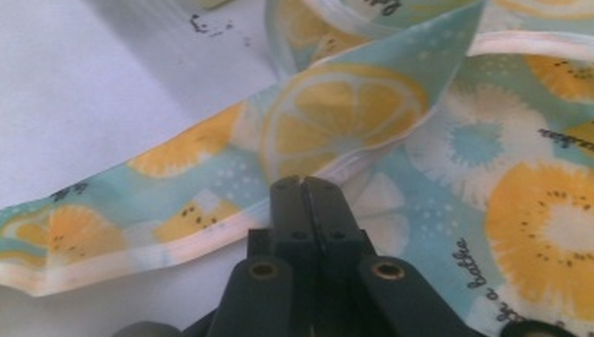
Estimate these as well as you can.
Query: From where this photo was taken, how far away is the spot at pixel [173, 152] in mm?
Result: 113 mm
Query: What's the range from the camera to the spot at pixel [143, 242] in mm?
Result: 103 mm
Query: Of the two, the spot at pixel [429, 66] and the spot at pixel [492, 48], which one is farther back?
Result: The spot at pixel [492, 48]
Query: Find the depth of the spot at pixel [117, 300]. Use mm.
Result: 102 mm
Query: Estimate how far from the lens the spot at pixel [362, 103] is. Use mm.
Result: 84 mm
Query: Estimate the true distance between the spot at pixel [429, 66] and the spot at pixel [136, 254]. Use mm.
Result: 89 mm
